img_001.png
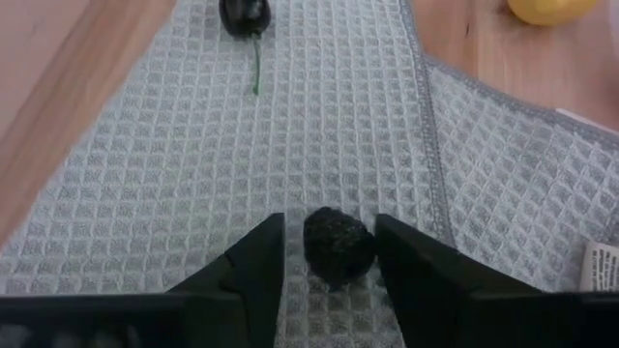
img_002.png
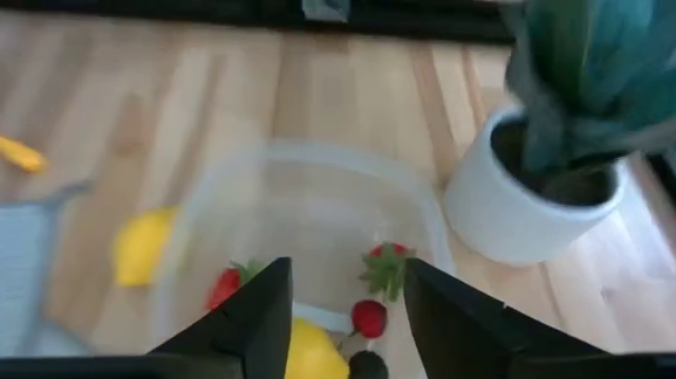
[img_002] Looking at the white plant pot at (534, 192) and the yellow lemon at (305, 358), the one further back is the white plant pot.
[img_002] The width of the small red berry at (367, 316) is 2.1 centimetres.
